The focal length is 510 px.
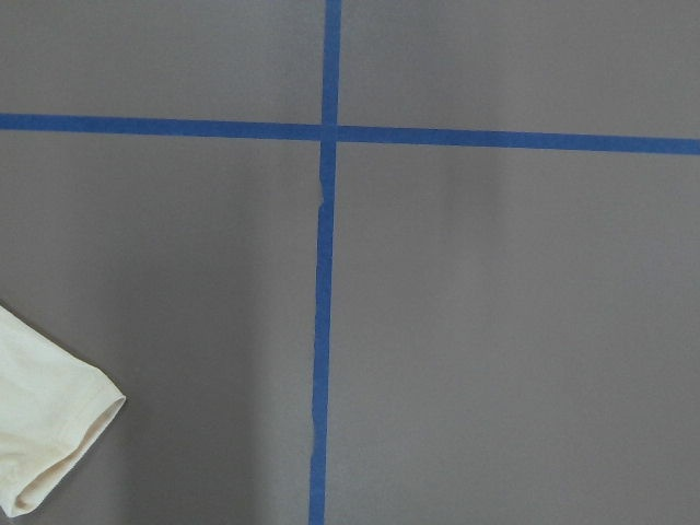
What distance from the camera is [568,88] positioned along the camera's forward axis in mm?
319

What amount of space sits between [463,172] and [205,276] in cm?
17.4

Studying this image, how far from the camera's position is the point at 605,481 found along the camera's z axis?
0.328 metres

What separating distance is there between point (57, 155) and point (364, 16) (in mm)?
208

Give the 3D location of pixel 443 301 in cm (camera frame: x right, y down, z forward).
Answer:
(5.8, 2.6, 32.1)

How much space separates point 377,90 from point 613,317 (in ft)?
0.684

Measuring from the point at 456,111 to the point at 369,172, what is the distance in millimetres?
67

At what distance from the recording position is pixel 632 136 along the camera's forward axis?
12.66 inches

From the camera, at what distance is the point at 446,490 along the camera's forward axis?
0.324m

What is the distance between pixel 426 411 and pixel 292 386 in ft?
0.283

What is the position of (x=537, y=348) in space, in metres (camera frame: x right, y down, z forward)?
(0.119, 0.056, 0.324)

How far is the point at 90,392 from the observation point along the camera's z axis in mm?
310

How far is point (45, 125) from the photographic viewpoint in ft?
1.015

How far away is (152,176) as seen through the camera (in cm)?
31.2

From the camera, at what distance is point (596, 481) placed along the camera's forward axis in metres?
0.327

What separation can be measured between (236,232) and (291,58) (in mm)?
113

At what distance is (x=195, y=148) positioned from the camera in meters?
0.313

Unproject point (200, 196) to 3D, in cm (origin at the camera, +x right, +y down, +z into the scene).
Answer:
(-9.3, -4.0, 31.4)
